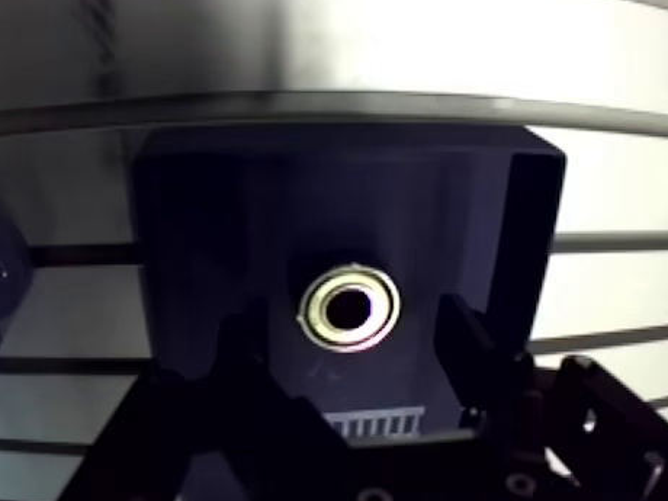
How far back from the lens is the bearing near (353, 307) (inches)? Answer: 7.4 inches
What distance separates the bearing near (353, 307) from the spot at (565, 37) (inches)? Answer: 4.7 inches
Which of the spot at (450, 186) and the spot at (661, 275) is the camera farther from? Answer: the spot at (661, 275)
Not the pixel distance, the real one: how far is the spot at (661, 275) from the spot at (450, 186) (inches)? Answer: 4.9 inches
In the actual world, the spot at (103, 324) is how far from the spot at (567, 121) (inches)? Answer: 7.4 inches
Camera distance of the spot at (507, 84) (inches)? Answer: 6.9 inches
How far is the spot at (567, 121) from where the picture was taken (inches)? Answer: 7.5 inches
